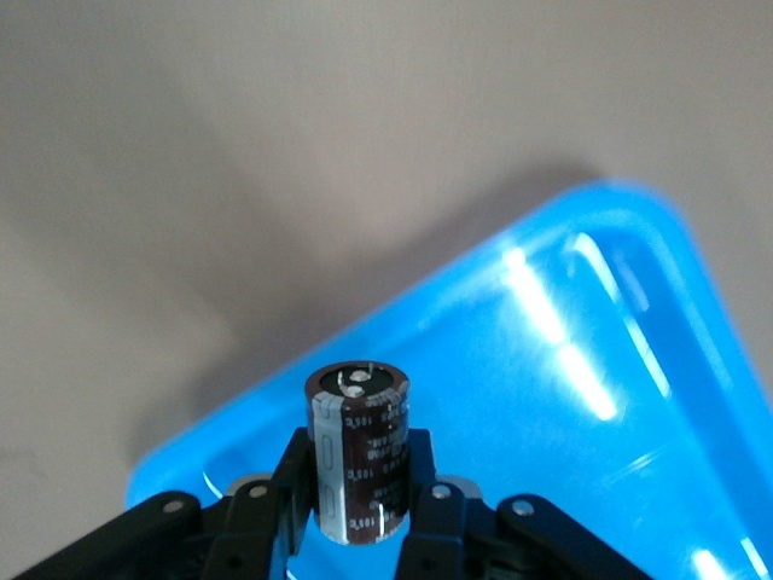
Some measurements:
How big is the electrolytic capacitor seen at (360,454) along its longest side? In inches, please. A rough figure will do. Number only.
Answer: 2
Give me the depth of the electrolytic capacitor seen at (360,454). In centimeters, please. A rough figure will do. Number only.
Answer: 12
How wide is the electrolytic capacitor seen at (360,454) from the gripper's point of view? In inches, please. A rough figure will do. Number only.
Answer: 1
